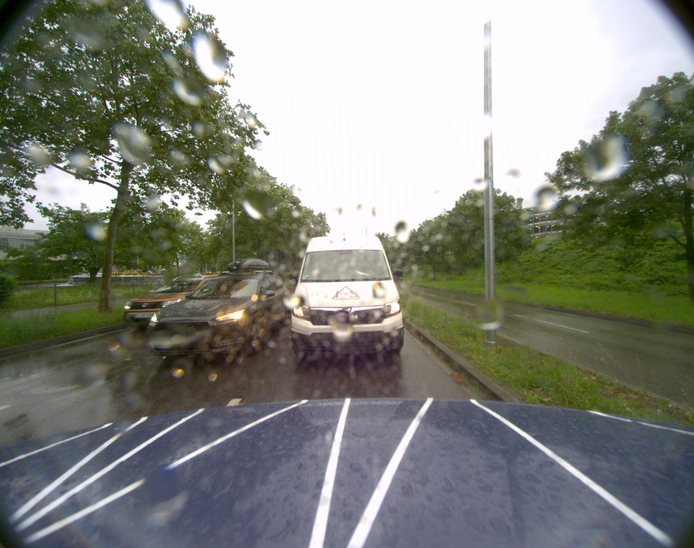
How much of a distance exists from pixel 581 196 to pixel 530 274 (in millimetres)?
16894

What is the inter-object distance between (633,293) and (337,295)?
1881 centimetres

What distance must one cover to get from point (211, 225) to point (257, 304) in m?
20.5

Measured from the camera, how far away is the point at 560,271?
21475 millimetres

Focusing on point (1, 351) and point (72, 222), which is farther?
point (72, 222)

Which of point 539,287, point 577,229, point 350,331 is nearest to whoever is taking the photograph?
point 350,331

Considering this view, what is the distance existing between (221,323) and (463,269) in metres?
45.1

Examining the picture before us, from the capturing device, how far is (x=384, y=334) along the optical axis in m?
3.78

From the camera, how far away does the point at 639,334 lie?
8.31 meters

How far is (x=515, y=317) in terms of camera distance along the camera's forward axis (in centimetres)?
970

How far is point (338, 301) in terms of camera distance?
4043 mm

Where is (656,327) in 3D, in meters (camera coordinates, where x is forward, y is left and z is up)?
(7.64, -9.65, -1.60)

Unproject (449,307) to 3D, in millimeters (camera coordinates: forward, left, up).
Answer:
(12238, -5089, -1554)

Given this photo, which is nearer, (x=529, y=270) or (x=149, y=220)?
(x=149, y=220)

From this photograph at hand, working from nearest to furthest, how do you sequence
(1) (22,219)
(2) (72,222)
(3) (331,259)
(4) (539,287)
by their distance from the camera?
(3) (331,259) < (1) (22,219) < (4) (539,287) < (2) (72,222)

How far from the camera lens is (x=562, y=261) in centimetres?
2392

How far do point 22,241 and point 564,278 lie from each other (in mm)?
90809

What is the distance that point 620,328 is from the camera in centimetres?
888

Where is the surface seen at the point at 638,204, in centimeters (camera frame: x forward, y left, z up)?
(918, -1093, 273)

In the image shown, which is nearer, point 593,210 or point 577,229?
point 593,210

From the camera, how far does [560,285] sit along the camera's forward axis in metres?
18.4

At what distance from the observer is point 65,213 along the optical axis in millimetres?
22967

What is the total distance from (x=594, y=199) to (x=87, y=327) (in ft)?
61.9
